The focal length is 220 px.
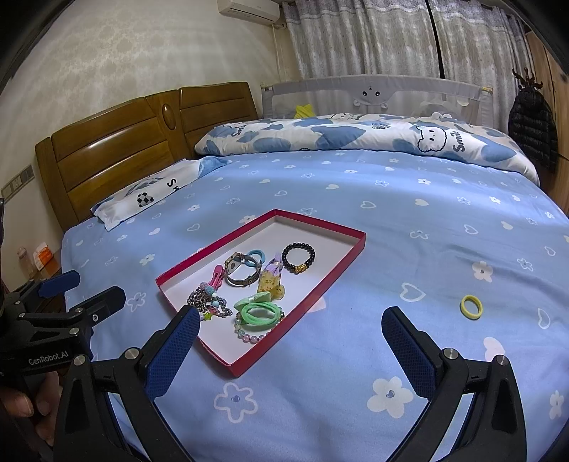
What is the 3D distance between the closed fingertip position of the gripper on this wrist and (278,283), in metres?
0.151

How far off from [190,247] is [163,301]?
16.5 cm

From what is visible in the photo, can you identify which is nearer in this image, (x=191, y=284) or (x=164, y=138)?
(x=191, y=284)

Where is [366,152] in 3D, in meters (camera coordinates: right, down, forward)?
(0.352, -0.412, 0.885)

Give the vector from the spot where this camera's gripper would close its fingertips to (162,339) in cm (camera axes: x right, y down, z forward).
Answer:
(-5.4, 0.4, -5.6)

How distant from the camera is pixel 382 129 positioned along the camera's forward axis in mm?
878

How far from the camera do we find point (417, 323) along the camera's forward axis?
21.3cm

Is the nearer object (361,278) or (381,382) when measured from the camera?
(381,382)

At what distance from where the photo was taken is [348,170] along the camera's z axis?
2.317 feet

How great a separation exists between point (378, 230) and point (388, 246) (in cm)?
5.2

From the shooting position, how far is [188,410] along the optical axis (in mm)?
153

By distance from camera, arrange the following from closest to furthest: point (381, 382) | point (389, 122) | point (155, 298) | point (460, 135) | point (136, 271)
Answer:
point (381, 382)
point (155, 298)
point (136, 271)
point (460, 135)
point (389, 122)

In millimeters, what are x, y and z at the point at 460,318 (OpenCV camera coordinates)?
(215, 94, 199)

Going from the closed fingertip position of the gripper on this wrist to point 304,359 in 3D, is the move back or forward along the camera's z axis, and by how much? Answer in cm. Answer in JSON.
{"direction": "forward", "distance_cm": 7.5}

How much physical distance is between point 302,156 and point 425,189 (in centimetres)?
57.7

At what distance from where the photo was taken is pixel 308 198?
1.804 feet

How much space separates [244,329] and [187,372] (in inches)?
3.52

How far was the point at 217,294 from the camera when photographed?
30.4 cm

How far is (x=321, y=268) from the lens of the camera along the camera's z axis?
328 mm

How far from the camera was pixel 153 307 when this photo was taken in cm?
28.4

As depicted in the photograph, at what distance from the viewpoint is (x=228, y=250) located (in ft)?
1.314

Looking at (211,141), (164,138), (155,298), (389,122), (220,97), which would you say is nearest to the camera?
(155,298)

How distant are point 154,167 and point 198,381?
4.255 ft

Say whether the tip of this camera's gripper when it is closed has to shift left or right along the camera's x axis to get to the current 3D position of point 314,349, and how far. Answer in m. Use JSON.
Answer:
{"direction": "right", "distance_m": 0.026}

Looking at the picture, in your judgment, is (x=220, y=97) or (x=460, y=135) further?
(x=220, y=97)

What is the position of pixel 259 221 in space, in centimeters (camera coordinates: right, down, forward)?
(-6.1, -4.4, 44.5)

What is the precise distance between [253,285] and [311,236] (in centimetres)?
15.0
